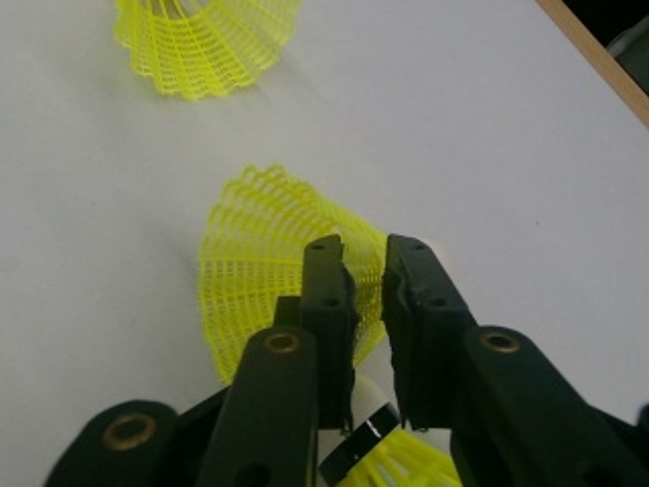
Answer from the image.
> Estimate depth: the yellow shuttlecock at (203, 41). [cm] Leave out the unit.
17.2
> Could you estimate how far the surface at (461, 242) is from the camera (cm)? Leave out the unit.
18.8
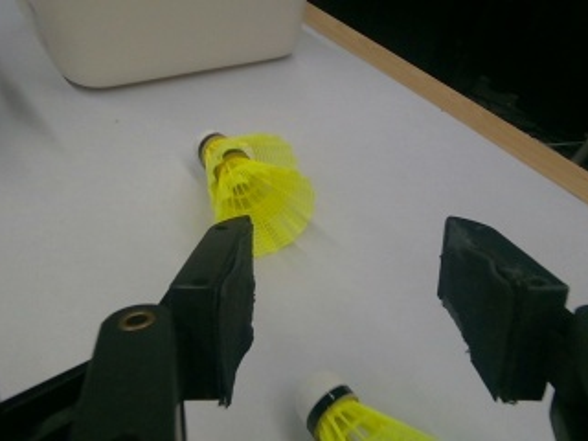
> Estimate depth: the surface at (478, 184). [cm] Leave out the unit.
34.3
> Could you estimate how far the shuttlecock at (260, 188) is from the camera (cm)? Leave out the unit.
25.9
